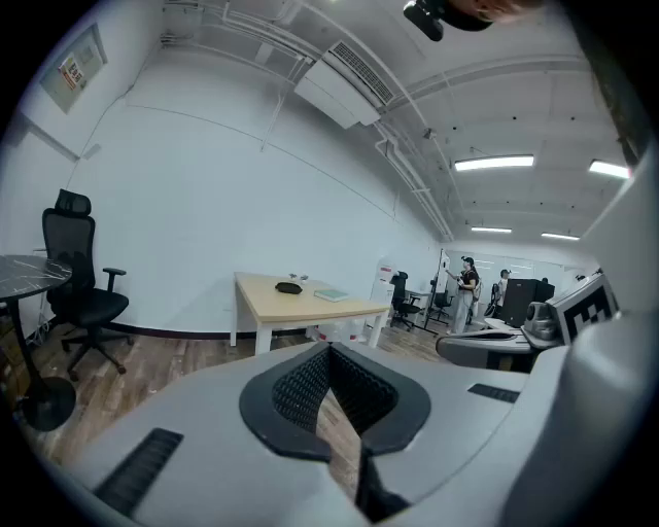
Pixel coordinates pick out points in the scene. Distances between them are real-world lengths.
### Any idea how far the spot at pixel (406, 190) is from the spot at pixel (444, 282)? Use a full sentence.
As the crow flies, the spot at pixel (406, 190) to the spot at pixel (444, 282) is 7.9 feet.

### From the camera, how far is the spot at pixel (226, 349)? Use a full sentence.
Relative to the camera, the spot at pixel (226, 349) sits at a depth of 4.1 feet.

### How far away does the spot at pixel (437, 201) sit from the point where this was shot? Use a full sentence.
The spot at pixel (437, 201) is at a depth of 13.1 feet.

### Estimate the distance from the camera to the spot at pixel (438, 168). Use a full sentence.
Judging by eye, the spot at pixel (438, 168) is 9.9 feet from the camera.

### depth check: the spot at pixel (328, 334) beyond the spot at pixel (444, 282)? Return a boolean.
False

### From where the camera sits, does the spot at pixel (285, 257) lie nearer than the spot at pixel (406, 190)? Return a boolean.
True

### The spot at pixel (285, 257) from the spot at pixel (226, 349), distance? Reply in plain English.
Straight-line distance, the spot at pixel (285, 257) to the spot at pixel (226, 349): 3.8 feet.

